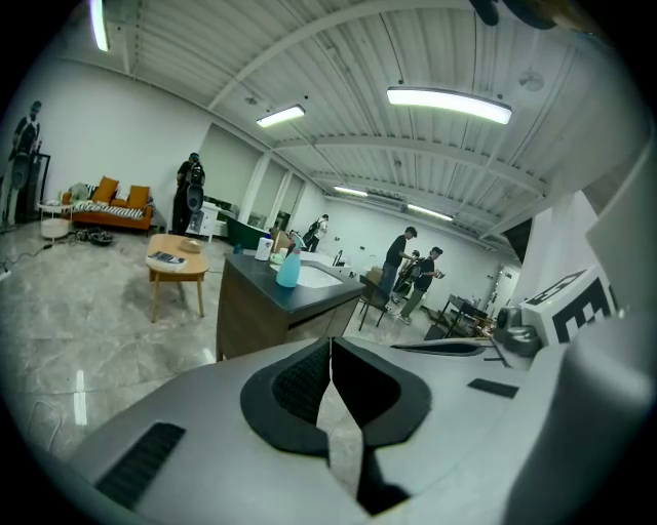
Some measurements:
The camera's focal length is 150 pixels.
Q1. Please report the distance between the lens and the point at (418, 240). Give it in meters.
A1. 4.31 m

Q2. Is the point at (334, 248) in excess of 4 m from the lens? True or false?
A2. True

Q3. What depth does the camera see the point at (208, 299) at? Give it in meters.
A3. 1.30 m

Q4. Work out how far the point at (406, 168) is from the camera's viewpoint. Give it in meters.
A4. 2.69 m

